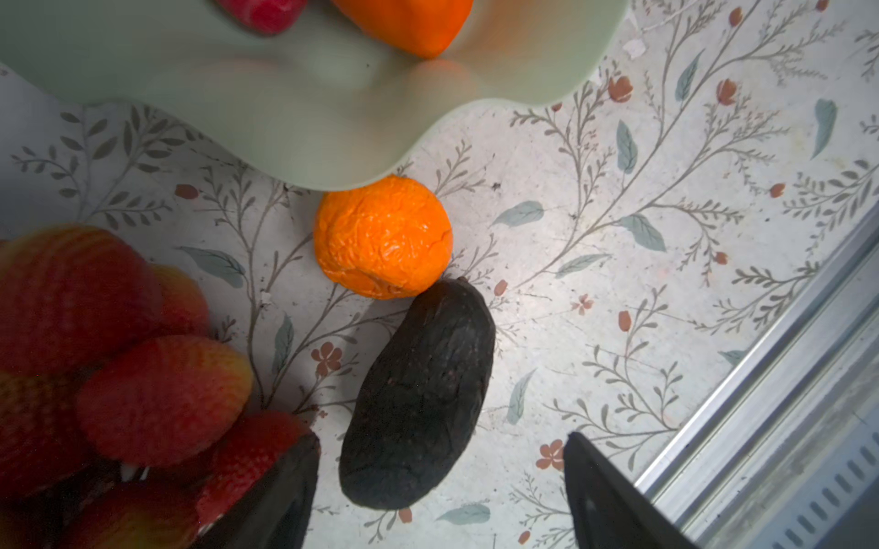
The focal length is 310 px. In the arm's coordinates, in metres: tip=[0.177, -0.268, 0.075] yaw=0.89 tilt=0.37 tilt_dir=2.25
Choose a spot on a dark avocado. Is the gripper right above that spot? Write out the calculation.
Dark avocado: pixel (425, 384)
Going straight down, the gripper lands at: (433, 422)
Gap right in the picture ≈ -0.002 m
Gap up in the picture ≈ 0.012 m
Picture right, in the arm's axes = (cos(yaw), sin(yaw)) = (cos(0.89), sin(0.89)) = (0.629, 0.777)
Picture up, in the arm's axes = (-sin(yaw), cos(yaw)) = (-0.777, 0.629)
Move = gap right · picture right + gap up · picture up = -0.002 · (0.629, 0.777) + 0.012 · (-0.777, 0.629) = (-0.011, 0.006) m
Target = tip + move = (0.177, -0.268) + (-0.011, 0.006) = (0.166, -0.262) m
Length of the move = √((-0.011)² + 0.006²) = 0.013 m
Lined up (within 0.02 m)? 0.013 < 0.02, so yes
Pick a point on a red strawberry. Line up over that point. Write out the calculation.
Red strawberry: pixel (163, 401)
Going straight down, the gripper lands at: (433, 422)
Gap right in the picture ≈ -0.074 m
Gap up in the picture ≈ 0.020 m
Picture right, in the arm's axes = (cos(yaw), sin(yaw)) = (cos(0.89), sin(0.89)) = (0.629, 0.777)
Picture up, in the arm's axes = (-sin(yaw), cos(yaw)) = (-0.777, 0.629)
Move = gap right · picture right + gap up · picture up = -0.074 · (0.629, 0.777) + 0.020 · (-0.777, 0.629) = (-0.062, -0.045) m
Target = tip + move = (0.177, -0.268) + (-0.062, -0.045) = (0.115, -0.313) m
Length of the move = √((-0.062)² + (-0.045)²) = 0.077 m
Lined up already (within 0.02 m)? 0.077 ≥ 0.02, so no
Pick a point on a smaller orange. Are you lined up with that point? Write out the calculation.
Smaller orange: pixel (382, 227)
Going straight down, the gripper lands at: (433, 422)
Gap right in the picture ≈ -0.015 m
Gap up in the picture ≈ 0.063 m
Picture right, in the arm's axes = (cos(yaw), sin(yaw)) = (cos(0.89), sin(0.89)) = (0.629, 0.777)
Picture up, in the arm's axes = (-sin(yaw), cos(yaw)) = (-0.777, 0.629)
Move = gap right · picture right + gap up · picture up = -0.015 · (0.629, 0.777) + 0.063 · (-0.777, 0.629) = (-0.058, 0.028) m
Target = tip + move = (0.177, -0.268) + (-0.058, 0.028) = (0.119, -0.240) m
Length of the move = √((-0.058)² + 0.028²) = 0.064 m
Lined up (within 0.02 m)? 0.064 ≥ 0.02, so no
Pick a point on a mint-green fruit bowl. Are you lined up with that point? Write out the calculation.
Mint-green fruit bowl: pixel (312, 101)
Going straight down, the gripper lands at: (433, 422)
Gap right in the picture ≈ -0.039 m
Gap up in the picture ≈ 0.106 m
Picture right, in the arm's axes = (cos(yaw), sin(yaw)) = (cos(0.89), sin(0.89)) = (0.629, 0.777)
Picture up, in the arm's axes = (-sin(yaw), cos(yaw)) = (-0.777, 0.629)
Move = gap right · picture right + gap up · picture up = -0.039 · (0.629, 0.777) + 0.106 · (-0.777, 0.629) = (-0.107, 0.036) m
Target = tip + move = (0.177, -0.268) + (-0.107, 0.036) = (0.070, -0.232) m
Length of the move = √((-0.107)² + 0.036²) = 0.113 m
Lined up (within 0.02 m)? 0.113 ≥ 0.02, so no
